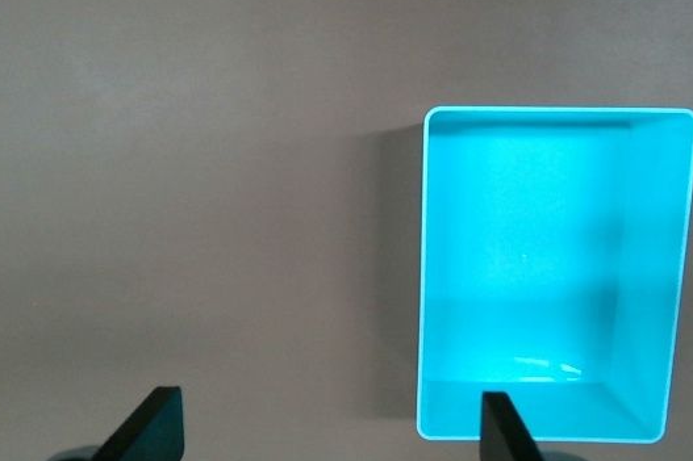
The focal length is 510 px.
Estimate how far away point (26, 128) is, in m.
0.556
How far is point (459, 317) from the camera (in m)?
0.575
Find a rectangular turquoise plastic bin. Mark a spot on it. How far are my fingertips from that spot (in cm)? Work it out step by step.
Where the fingertips would meet: pixel (336, 399), depth ≈ 16.4 cm
Rectangular turquoise plastic bin: pixel (555, 206), depth ≈ 55.2 cm
Ahead = object depth − fingertip depth = 55.2 − 16.4 = 38.8 cm
Right of the fingertips ≈ 21.2 cm
Down from the fingertips ≈ -6.8 cm
Total distance = √(ahead² + right² + down²) = √(38.8² + 21.2² + (-6.8)²) = 44.7 cm
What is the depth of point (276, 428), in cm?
60.7
